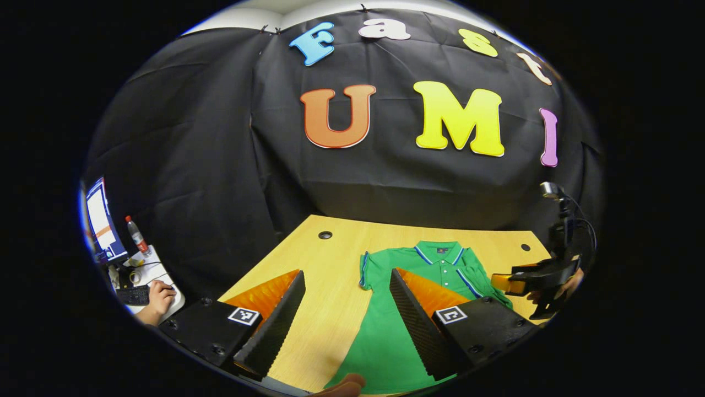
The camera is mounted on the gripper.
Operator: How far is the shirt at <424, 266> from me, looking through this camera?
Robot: 0.459 m
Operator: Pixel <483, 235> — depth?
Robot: 0.556 m
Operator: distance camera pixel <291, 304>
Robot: 0.101 m
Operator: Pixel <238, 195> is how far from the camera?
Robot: 0.654 m
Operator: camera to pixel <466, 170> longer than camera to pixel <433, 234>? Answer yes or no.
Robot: No
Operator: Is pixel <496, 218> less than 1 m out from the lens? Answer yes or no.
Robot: Yes
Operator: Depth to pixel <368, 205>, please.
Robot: 0.700 m
